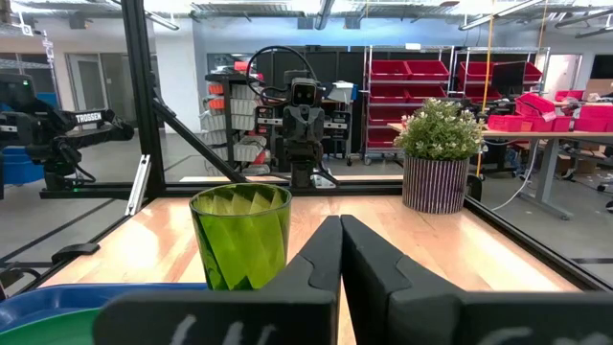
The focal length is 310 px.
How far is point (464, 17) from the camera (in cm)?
495.5
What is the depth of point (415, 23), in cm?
508.3
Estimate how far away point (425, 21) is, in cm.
506.9
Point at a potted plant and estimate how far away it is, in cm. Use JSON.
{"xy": [439, 139], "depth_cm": 60.3}
